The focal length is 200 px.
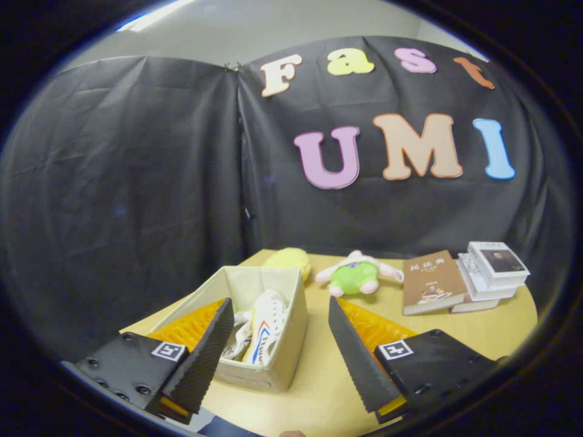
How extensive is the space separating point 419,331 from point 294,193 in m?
0.88

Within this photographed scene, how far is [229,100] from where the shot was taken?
1.01m

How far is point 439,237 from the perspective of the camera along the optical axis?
708mm

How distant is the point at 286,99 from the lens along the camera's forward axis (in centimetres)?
94.4

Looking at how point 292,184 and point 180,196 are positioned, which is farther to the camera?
point 292,184

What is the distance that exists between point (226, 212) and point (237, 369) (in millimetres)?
912

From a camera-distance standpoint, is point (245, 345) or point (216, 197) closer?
point (245, 345)

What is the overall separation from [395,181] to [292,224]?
1.898 feet

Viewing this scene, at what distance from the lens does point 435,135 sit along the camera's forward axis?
0.63 meters

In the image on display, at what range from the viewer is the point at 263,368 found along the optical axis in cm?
16.1

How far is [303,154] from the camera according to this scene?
37.92 inches

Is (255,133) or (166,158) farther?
(255,133)

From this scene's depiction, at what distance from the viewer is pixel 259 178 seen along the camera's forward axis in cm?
107.4

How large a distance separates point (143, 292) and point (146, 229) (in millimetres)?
304

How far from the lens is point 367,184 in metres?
0.84

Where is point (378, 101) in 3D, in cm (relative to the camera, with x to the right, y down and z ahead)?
(41.4, -63.9, 72.1)

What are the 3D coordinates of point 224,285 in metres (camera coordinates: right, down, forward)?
(-0.157, 0.179, 0.423)
